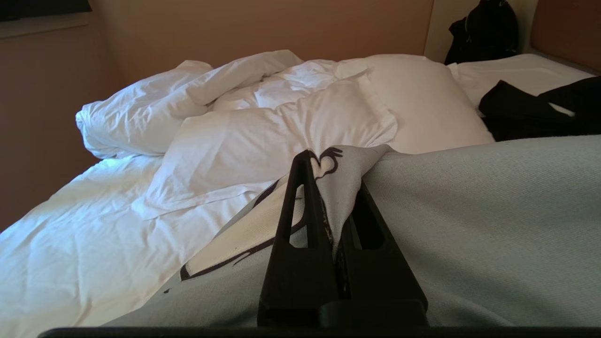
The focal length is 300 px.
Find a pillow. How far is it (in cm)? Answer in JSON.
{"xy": [235, 148], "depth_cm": 90.7}
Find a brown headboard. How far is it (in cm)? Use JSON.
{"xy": [566, 24], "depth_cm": 125.6}
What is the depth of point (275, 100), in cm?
129.9
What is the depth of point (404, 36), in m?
2.17
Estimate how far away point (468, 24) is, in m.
1.62
